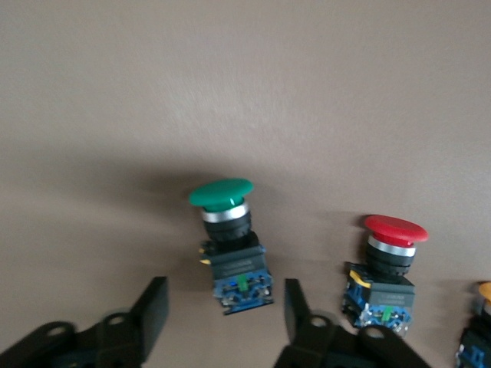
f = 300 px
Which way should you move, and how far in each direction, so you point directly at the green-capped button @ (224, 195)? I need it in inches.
That's 0.1 inches left and 2.1 inches up.
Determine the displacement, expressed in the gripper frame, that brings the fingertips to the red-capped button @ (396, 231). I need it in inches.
4.2 inches right, 1.0 inches up and 1.1 inches forward in the gripper frame.
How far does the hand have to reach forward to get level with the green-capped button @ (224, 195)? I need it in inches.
About 0.5 inches along the axis.
